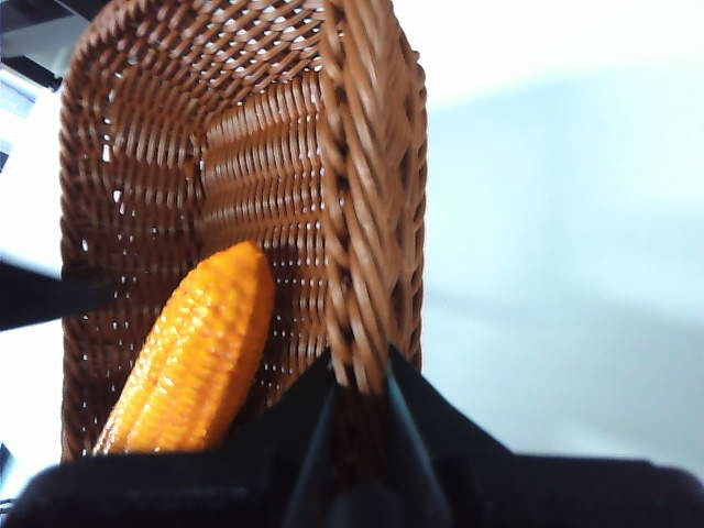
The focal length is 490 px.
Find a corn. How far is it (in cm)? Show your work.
Pixel: (199, 352)
Edge pixels: (148, 335), (251, 384)
Span in pixels = sqrt((251 - 148)^2 + (384 - 335)^2) = 114 px
Actual span ≈ 4.5 cm
Distance from the camera = focal length * actual span / span in pixels = 490 * 4.5 / 114 = 19.3 cm
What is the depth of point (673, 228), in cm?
25.6
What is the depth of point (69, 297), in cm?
21.5
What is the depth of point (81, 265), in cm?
23.0
